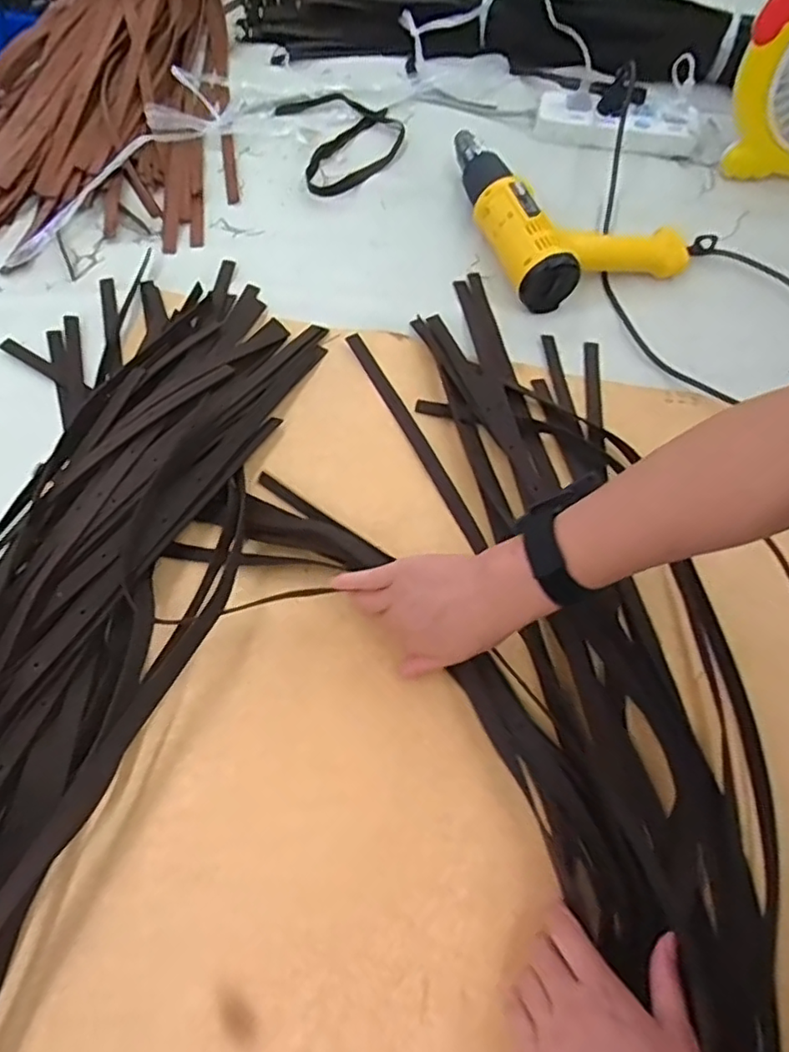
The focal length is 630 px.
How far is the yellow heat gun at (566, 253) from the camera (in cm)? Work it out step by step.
Opposite edges: (455, 151), (689, 264)
True size: about 30.5 cm
Apparent size = sqrt((689 - 455)^2 + (264 - 151)^2) = 260 px
Distance from the camera = focal length * true size / apparent size = 630 * 30.5 / 260 = 73.9 cm
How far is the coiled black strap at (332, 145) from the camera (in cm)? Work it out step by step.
Opposite edges: (304, 174), (405, 129)
True size: about 14.8 cm
Apparent size = sqrt((405 - 304)^2 + (174 - 129)^2) = 111 px
Distance from the camera = focal length * true size / apparent size = 630 * 14.8 / 111 = 84.0 cm
